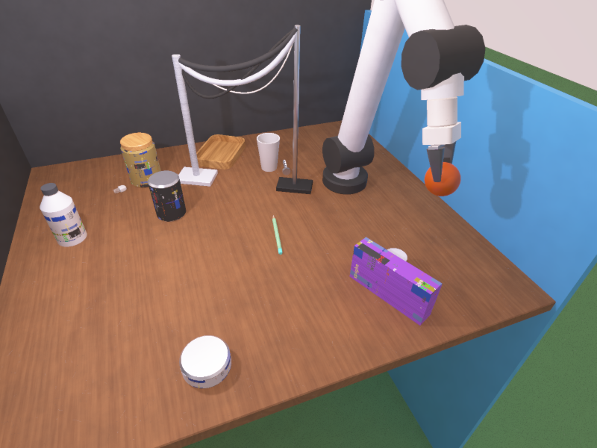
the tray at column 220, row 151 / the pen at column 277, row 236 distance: 45.9 centimeters.
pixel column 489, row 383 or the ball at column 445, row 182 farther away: Pixel column 489, row 383.
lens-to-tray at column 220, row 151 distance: 125.4 centimeters.
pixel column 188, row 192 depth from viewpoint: 108.4 centimeters.
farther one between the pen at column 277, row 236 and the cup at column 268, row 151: The cup.
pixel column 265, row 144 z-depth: 110.5 centimeters.
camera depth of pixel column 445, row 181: 75.0 centimeters.
